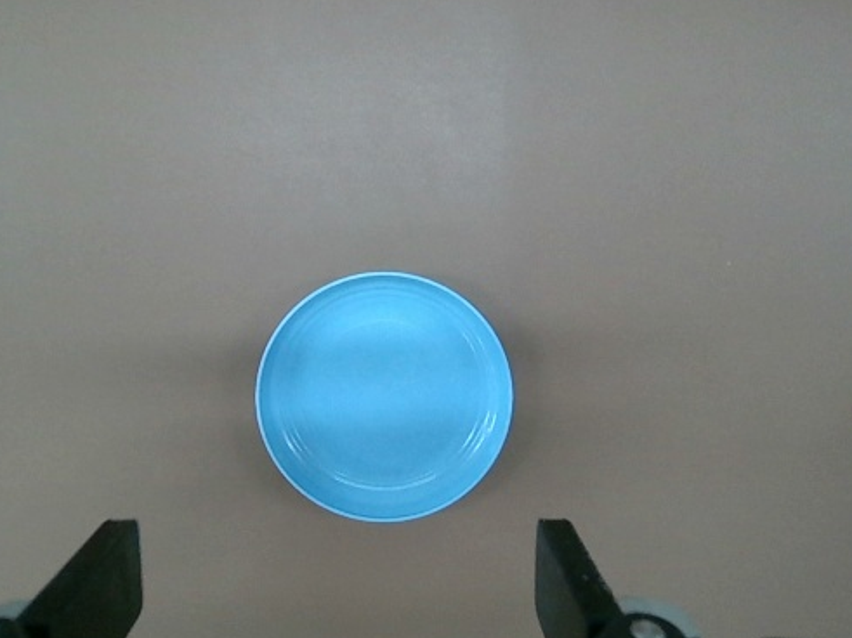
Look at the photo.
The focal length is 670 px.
<question>Along the gripper's pointing direction, would the blue plate at x=384, y=396 lie beyond a 100 mm advance?
[A] No
[B] Yes</question>
<answer>B</answer>
<question>Work out how far left or right the blue plate at x=384, y=396 is from the claw.</question>
<answer>right by 12 mm</answer>
